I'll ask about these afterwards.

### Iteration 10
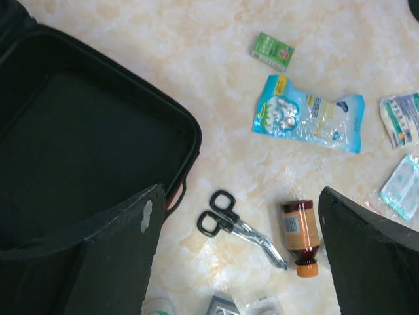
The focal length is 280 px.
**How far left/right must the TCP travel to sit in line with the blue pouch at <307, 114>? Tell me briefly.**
Close to 9.9 cm to the right.

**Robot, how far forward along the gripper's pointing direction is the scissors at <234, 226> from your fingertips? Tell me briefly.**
Roughly 9.7 cm.

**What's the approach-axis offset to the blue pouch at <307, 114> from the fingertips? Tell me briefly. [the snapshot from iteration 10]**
23.1 cm along the approach axis.

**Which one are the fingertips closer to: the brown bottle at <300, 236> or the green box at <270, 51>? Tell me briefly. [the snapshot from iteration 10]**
The brown bottle is the nearer one.


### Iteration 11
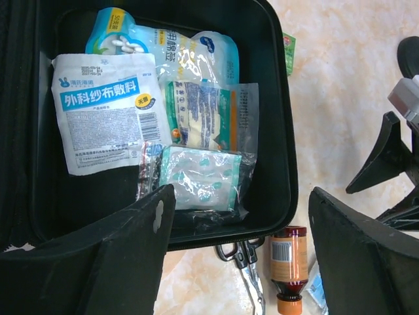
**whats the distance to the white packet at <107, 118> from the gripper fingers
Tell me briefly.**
My estimate: 18.5 cm.


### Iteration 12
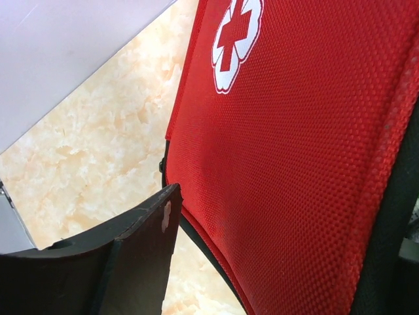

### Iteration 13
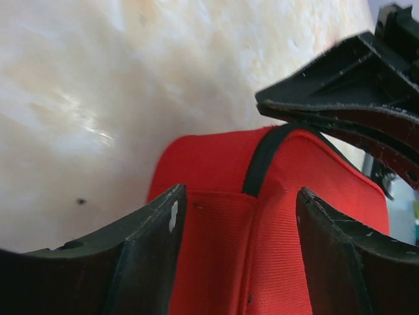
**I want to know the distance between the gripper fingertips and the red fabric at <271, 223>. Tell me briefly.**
My estimate: 2.3 cm.

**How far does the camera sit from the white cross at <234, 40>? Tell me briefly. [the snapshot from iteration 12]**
Its depth is about 15.7 cm.


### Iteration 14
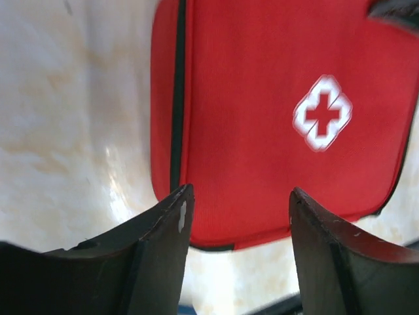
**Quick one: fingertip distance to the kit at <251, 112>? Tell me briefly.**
The gap is 8.0 cm.

